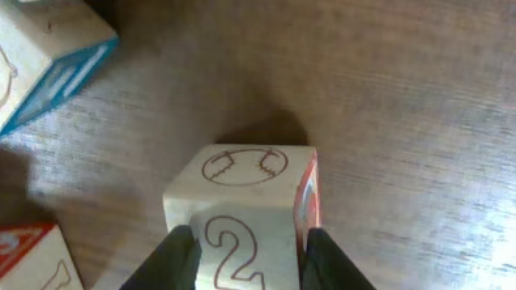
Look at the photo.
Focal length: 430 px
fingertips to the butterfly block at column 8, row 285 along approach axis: 0.013 metres
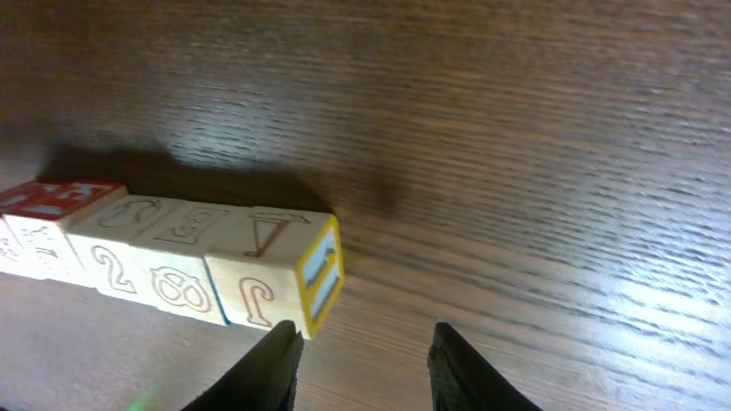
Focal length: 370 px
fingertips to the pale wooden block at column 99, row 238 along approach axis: 0.035 metres
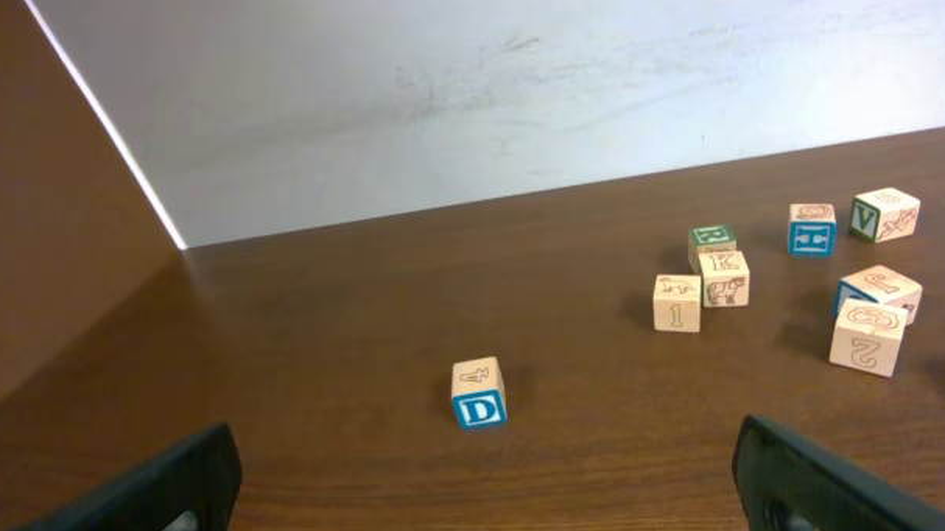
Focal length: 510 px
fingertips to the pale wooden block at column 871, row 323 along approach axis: 0.170 metres
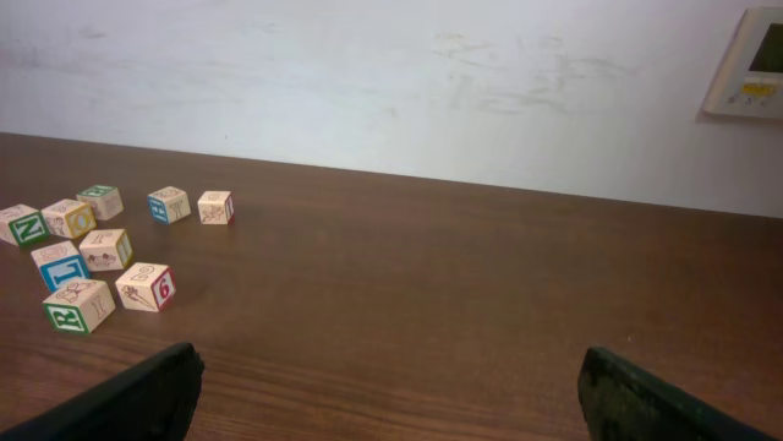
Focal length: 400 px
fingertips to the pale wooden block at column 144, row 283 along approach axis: 0.201 metres
